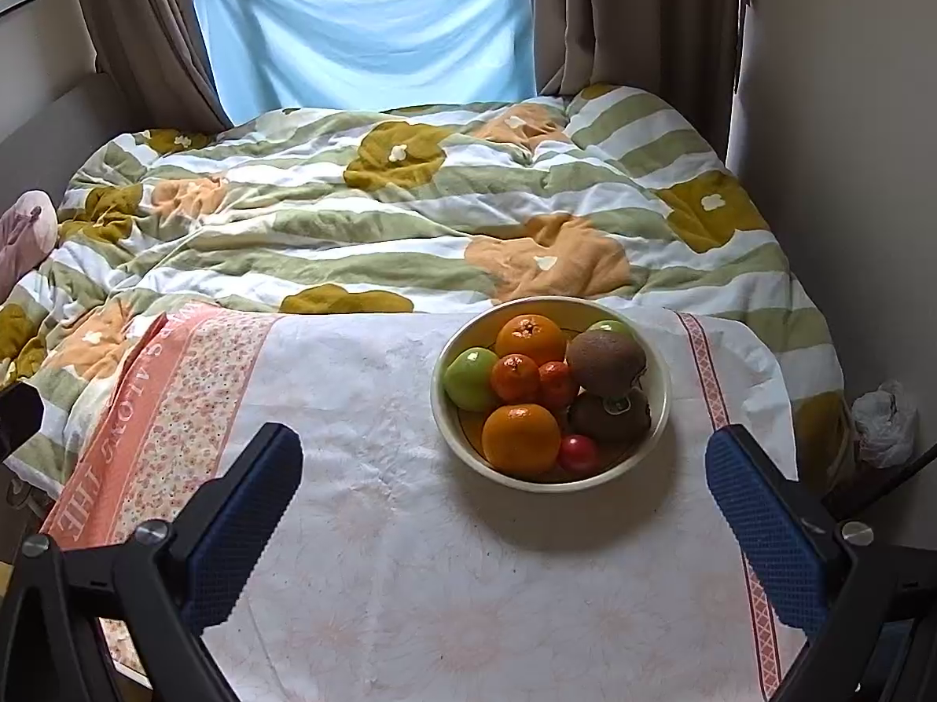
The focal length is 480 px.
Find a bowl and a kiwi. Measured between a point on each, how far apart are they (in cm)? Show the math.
Bowl: pixel (571, 312), depth ≈ 46.0 cm
Kiwi: pixel (607, 363), depth ≈ 34.9 cm
Gap across the image ≈ 3.4 cm
Depth gap = 46.0 − 34.9 = 11.1 cm
Distance = √(gap across the image² + depth gap²) = √(3.4² + 11.1²) = 11.6 cm
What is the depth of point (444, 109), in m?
1.316
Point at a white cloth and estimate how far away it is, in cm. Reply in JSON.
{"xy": [423, 607], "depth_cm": 28.8}
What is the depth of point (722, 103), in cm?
127.0
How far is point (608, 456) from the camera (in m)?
0.361
